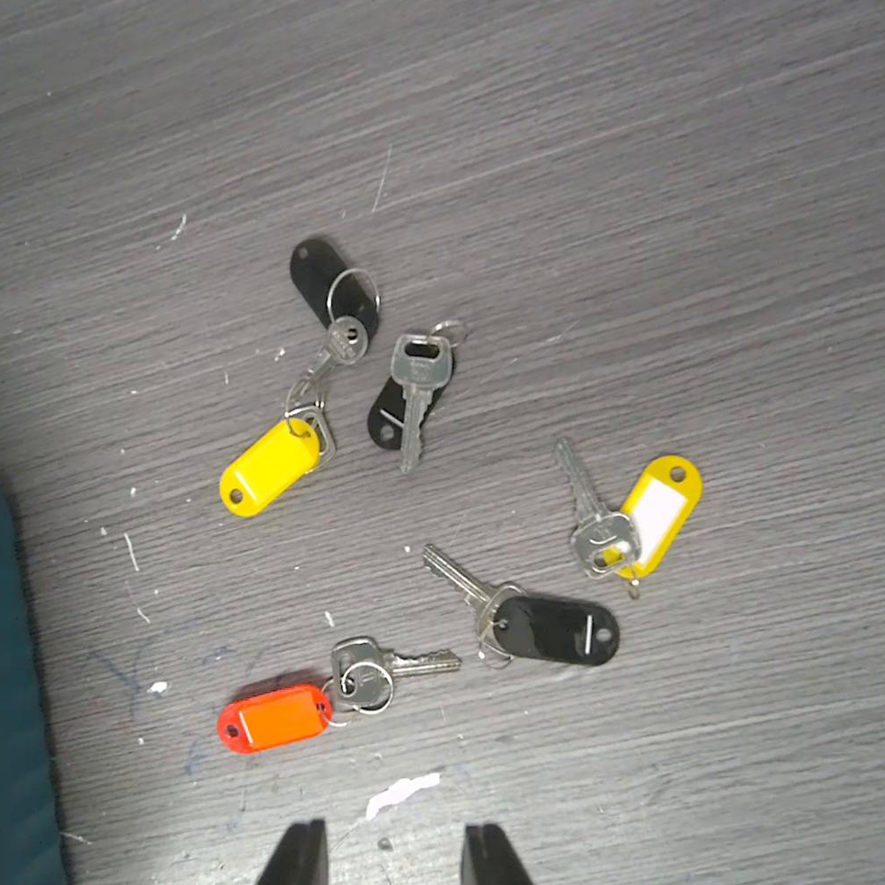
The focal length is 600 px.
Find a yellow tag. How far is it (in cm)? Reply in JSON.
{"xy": [279, 461], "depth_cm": 25.0}
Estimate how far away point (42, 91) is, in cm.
28.6
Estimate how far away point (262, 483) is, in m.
0.252
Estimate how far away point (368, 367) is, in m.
0.256
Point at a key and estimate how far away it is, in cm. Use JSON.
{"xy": [421, 365], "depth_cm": 24.7}
